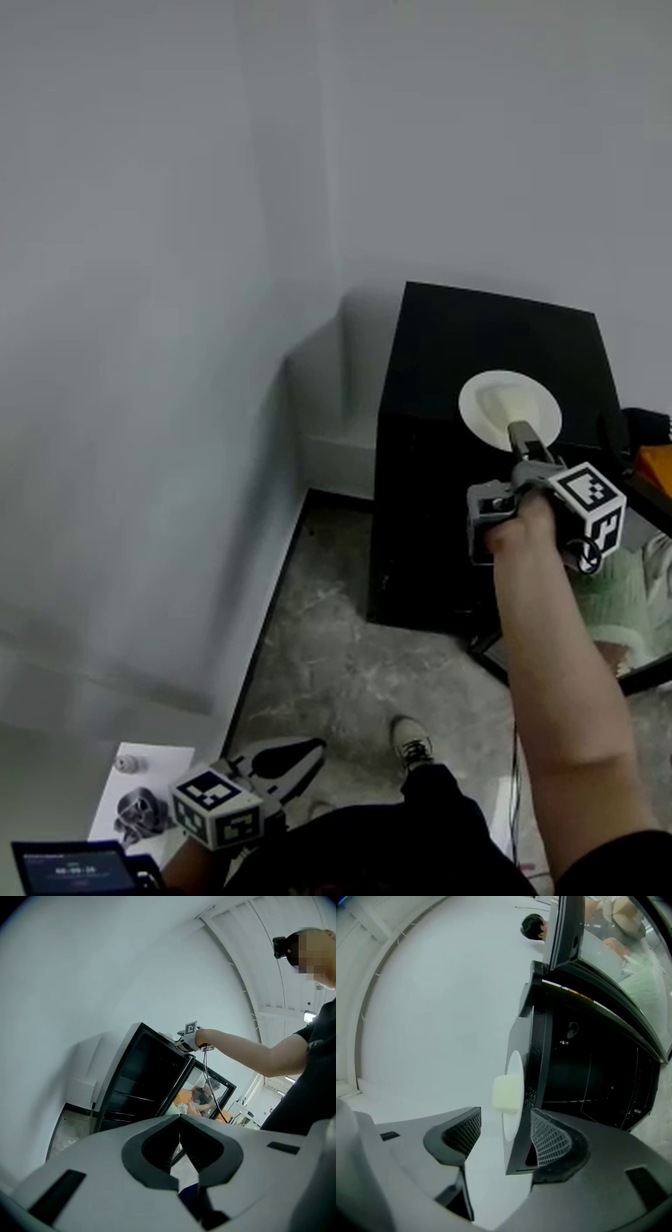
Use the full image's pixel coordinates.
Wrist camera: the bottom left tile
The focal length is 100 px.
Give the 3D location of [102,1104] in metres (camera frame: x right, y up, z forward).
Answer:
(-0.362, -0.216, 0.471)

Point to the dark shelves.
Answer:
(141, 1073)

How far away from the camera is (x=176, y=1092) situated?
0.60m

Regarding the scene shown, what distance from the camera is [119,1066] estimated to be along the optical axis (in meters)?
0.45

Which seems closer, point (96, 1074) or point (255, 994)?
point (96, 1074)

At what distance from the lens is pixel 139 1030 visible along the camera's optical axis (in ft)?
1.44

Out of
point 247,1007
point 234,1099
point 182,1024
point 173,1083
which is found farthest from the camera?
point 234,1099

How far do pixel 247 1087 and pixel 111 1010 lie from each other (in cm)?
413.8

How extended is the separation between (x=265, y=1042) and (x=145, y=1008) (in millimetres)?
3329

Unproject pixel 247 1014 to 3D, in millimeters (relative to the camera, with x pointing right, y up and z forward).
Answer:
(1625, 1060, 1546)

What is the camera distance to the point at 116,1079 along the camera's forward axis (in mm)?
463

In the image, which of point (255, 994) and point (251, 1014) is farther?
point (251, 1014)

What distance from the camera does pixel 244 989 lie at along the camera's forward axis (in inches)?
51.14

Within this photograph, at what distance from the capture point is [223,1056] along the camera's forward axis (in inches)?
62.41

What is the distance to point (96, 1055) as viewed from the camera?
2.527 ft

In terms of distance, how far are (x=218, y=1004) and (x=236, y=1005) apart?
1.702 feet

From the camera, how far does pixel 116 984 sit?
0.64m

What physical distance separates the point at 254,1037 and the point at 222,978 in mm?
1779
